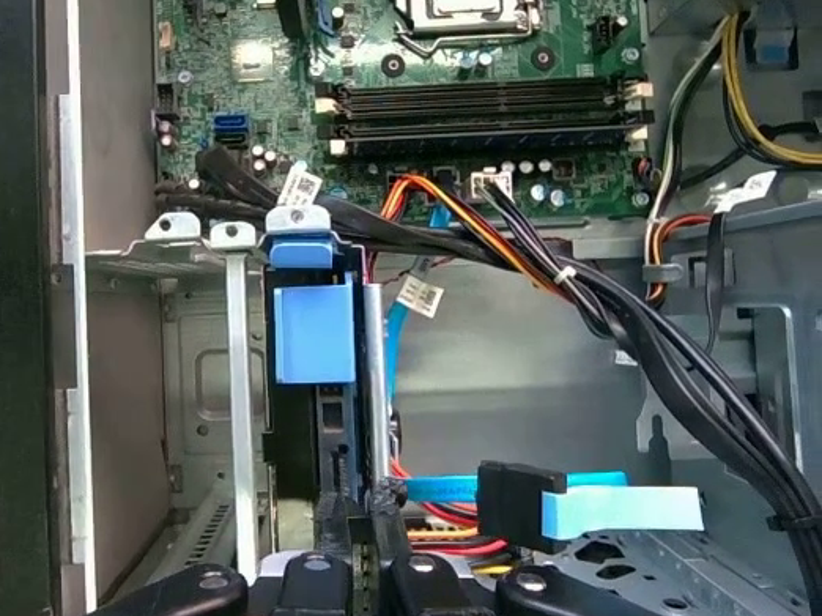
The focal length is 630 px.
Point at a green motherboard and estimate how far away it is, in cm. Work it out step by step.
Pixel: (227, 57)
Endpoints: (156, 56), (641, 56)
Apparent size = 641 - 156 = 485 px
Physical size: about 24.6 cm
Distance from the camera = focal length * physical size / apparent size = 630 * 24.6 / 485 = 32.0 cm
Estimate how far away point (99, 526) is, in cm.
21.3
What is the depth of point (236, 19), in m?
0.318
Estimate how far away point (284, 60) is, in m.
0.316
